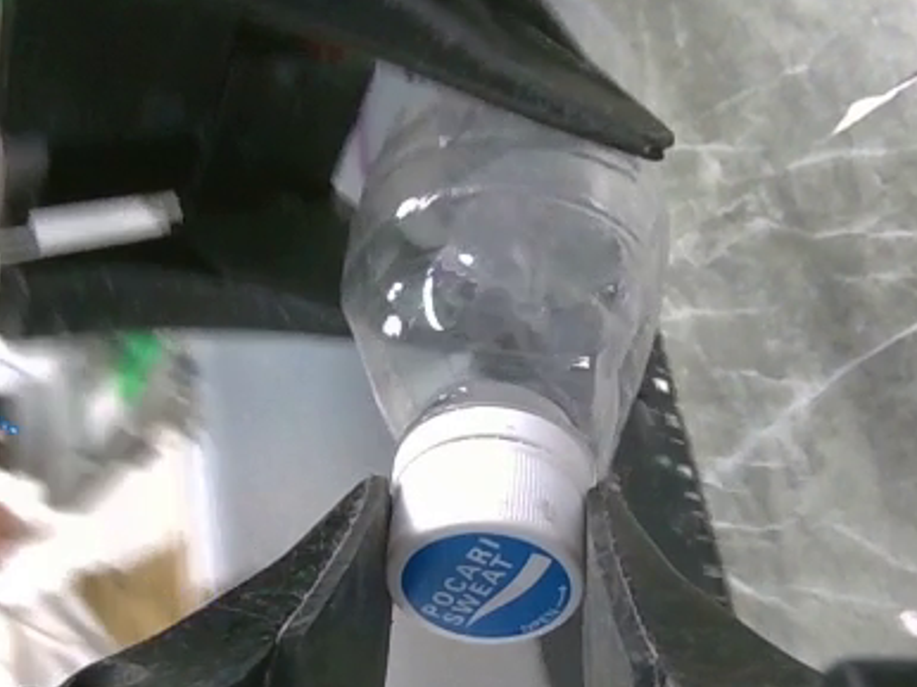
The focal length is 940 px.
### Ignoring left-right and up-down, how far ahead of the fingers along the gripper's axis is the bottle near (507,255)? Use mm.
50 mm along the approach axis.

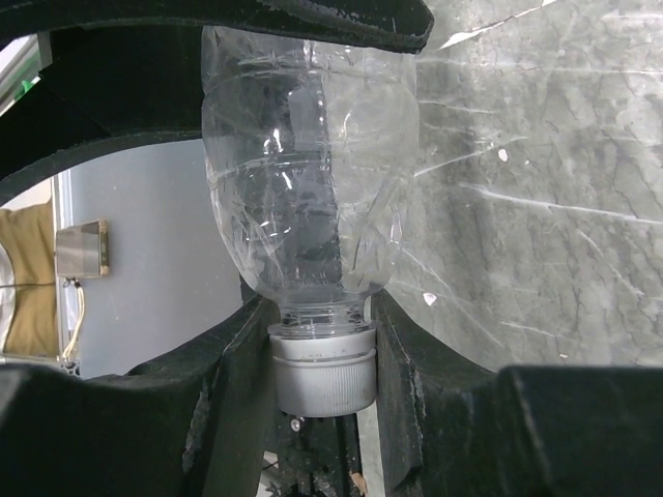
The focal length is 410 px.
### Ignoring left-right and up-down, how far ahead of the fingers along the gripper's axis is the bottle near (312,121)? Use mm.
7 mm along the approach axis.

